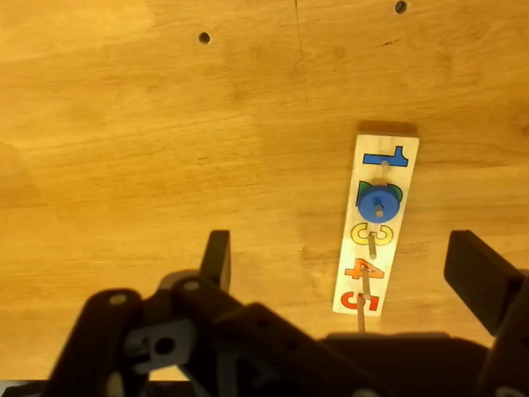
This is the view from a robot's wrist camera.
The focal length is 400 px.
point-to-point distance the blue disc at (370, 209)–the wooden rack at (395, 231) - 4.2 cm
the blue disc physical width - 3.6 cm
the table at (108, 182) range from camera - 43.3 cm
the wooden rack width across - 5.5 cm
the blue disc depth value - 38.6 cm
